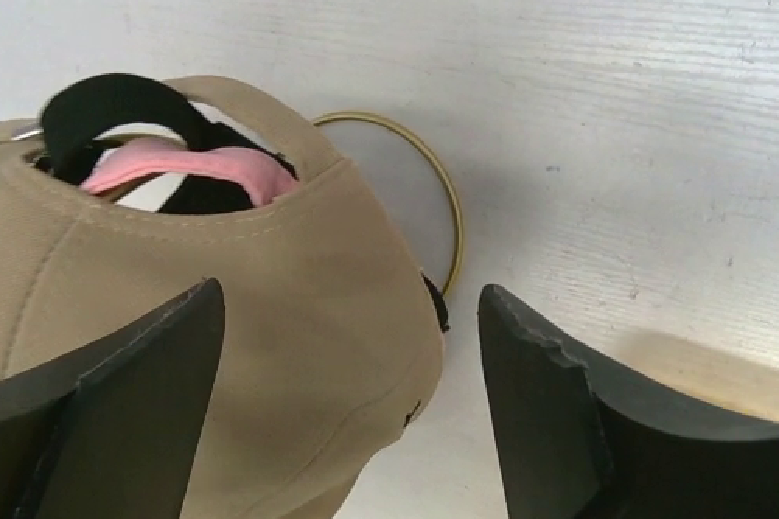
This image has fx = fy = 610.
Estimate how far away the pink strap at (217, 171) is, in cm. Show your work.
Actual size ≈ 5.3 cm
Endpoints: (100, 164), (292, 177)
Apparent size = sqrt((292 - 100)^2 + (177 - 164)^2) = 192 px
Depth = focal length * actual size / apparent size = 610 * 5.3 / 192 = 16.8 cm
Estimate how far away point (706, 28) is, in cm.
28.1
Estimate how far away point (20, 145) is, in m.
0.183
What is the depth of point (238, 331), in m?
0.168
